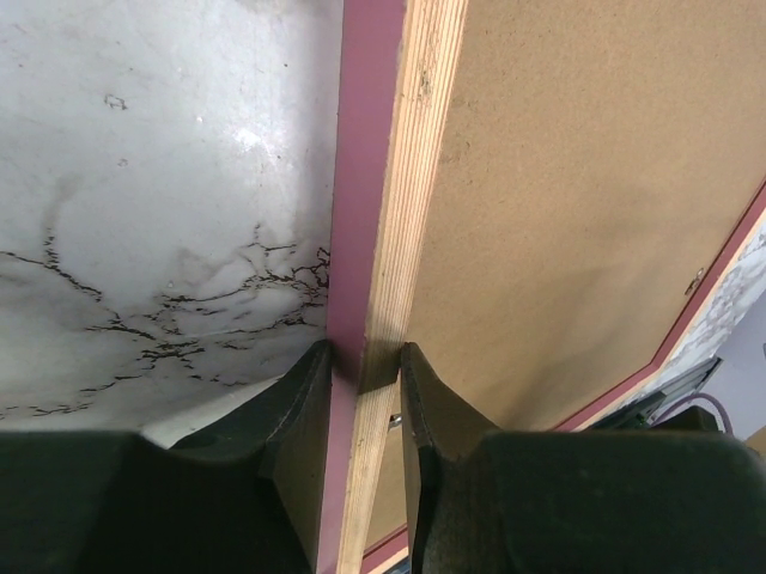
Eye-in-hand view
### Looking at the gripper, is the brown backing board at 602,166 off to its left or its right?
That's right.

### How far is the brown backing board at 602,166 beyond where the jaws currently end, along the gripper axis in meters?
0.070m along the approach axis.

